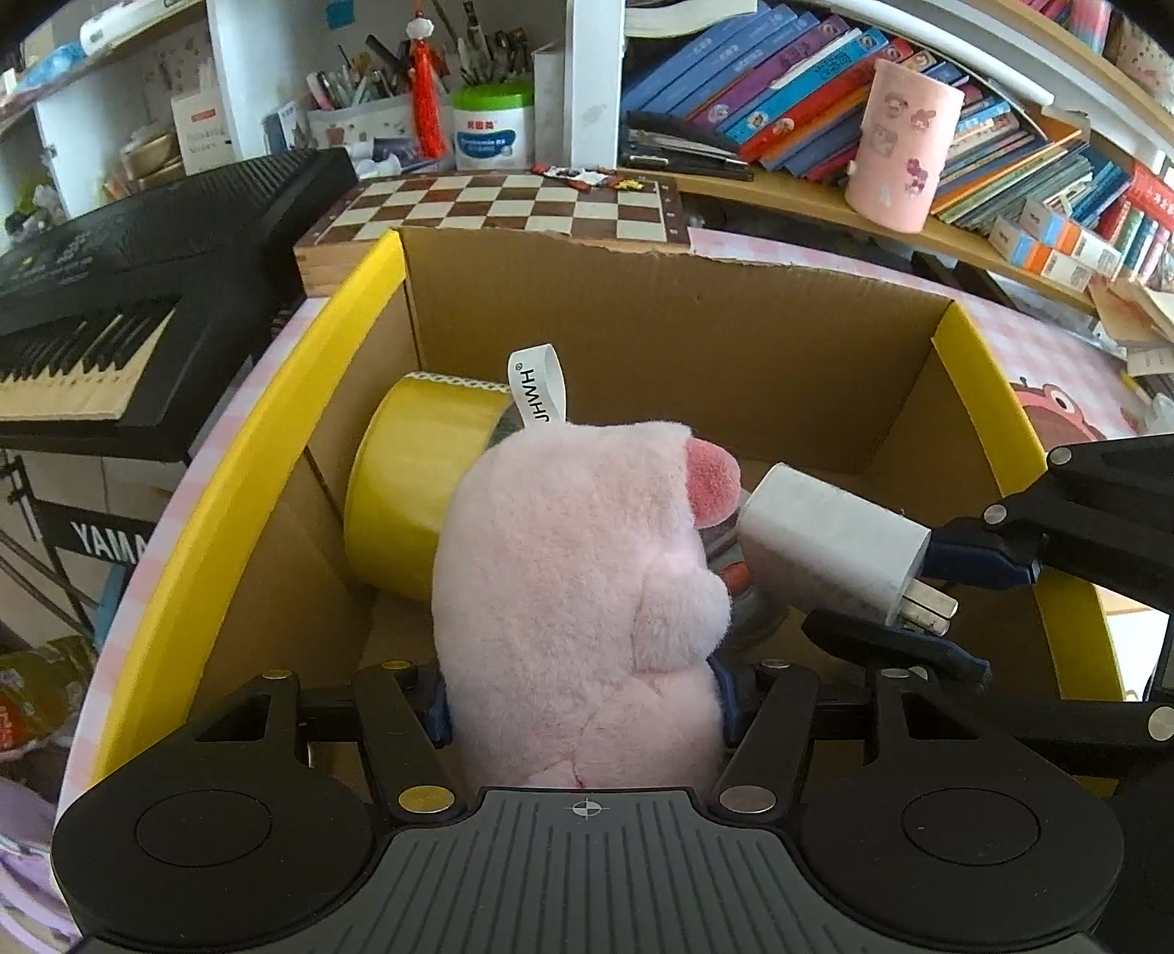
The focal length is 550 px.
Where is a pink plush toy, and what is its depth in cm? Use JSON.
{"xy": [580, 588], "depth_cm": 9.7}
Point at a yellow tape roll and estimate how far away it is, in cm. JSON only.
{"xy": [412, 485], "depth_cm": 16.3}
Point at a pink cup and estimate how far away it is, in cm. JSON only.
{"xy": [899, 144], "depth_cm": 34.1}
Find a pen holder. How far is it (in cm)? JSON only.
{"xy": [367, 125], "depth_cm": 47.5}
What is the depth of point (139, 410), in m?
0.271
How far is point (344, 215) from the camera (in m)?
0.349
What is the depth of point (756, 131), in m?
0.419
